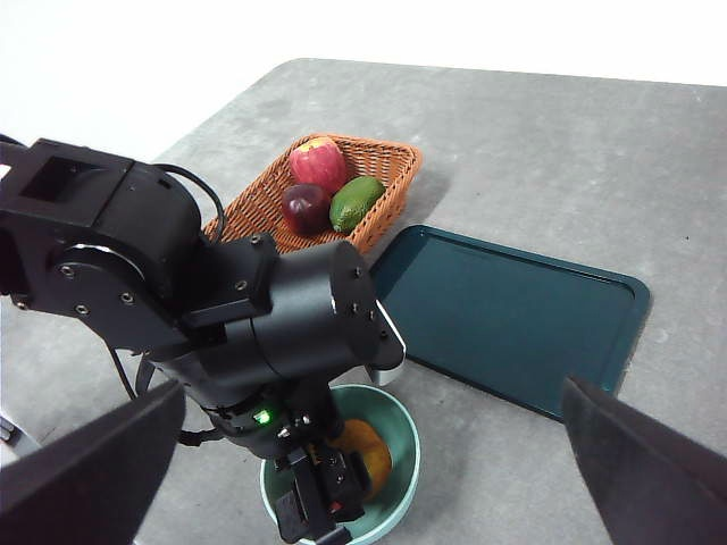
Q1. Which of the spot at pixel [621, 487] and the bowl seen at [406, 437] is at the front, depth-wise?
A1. The spot at pixel [621, 487].

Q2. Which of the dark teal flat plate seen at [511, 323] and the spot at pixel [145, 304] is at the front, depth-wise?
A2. The spot at pixel [145, 304].

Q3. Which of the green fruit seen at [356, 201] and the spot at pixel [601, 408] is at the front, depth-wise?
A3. The spot at pixel [601, 408].

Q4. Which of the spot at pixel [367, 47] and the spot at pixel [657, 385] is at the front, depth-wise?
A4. The spot at pixel [657, 385].

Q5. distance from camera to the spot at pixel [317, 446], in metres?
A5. ~0.329 m.

